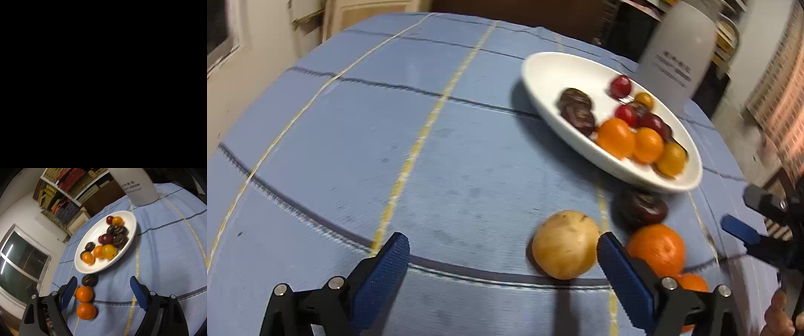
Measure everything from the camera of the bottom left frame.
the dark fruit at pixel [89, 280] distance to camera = 189 millimetres
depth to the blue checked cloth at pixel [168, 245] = 123 millimetres
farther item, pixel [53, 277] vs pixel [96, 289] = pixel [53, 277]
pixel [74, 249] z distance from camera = 484 millimetres
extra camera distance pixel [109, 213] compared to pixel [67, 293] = 332 millimetres
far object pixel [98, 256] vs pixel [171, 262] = pixel [98, 256]
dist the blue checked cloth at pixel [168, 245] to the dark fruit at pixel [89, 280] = 197 millimetres
